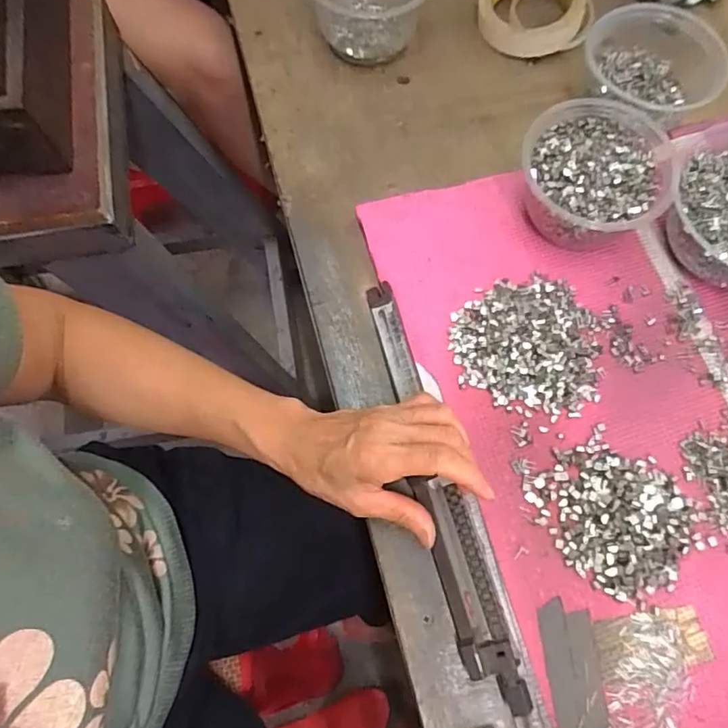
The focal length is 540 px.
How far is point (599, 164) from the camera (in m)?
0.408
